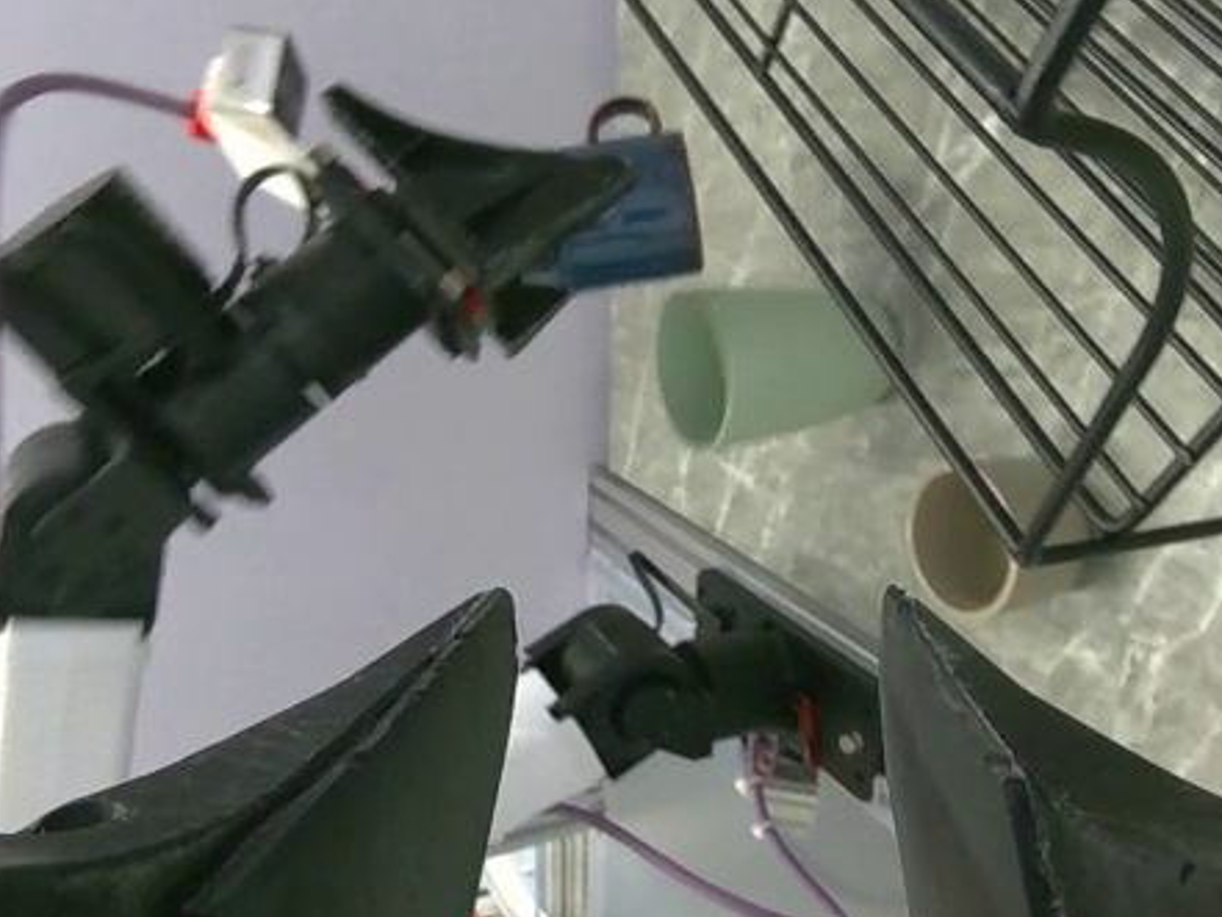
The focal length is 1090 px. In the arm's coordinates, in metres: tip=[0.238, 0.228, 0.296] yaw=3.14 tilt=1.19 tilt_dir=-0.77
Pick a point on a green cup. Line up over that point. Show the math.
Green cup: at (763, 364)
Spot straight below the gripper: right of the image
Offset right in the image ≈ -0.298 m
Offset up in the image ≈ 0.013 m
Image right, in the arm's axes = (cos(yaw), sin(yaw)) = (cos(3.14), sin(3.14)) = (-1.000, 0.002)
Image up, in the arm's axes = (-sin(yaw), cos(yaw)) = (-0.002, -1.000)
Move = offset right * image right + offset up * image up = -0.298 * (-1.000, 0.002) + 0.013 * (-0.002, -1.000) = (0.298, -0.014) m
Target = tip + move = (0.238, 0.228) + (0.298, -0.014) = (0.536, 0.214) m
Length of the move = sqrt(0.298^2 + (-0.014)^2) = 0.298 m
Lined up already (within 0.02 m)? 0.298 >= 0.02, so no
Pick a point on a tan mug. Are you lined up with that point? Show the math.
Tan mug: at (968, 544)
Spot straight below the gripper: right of the image
Offset right in the image ≈ -0.229 m
Offset up in the image ≈ -0.063 m
Image right, in the arm's axes = (cos(yaw), sin(yaw)) = (cos(3.14), sin(3.14)) = (-1.000, 0.002)
Image up, in the arm's axes = (-sin(yaw), cos(yaw)) = (-0.002, -1.000)
Move = offset right * image right + offset up * image up = -0.229 * (-1.000, 0.002) + (-0.063) * (-0.002, -1.000) = (0.229, 0.063) m
Target = tip + move = (0.238, 0.228) + (0.229, 0.063) = (0.467, 0.291) m
Length of the move = sqrt(0.229^2 + 0.063^2) = 0.238 m
Lined up (within 0.02 m)? 0.238 >= 0.02, so no
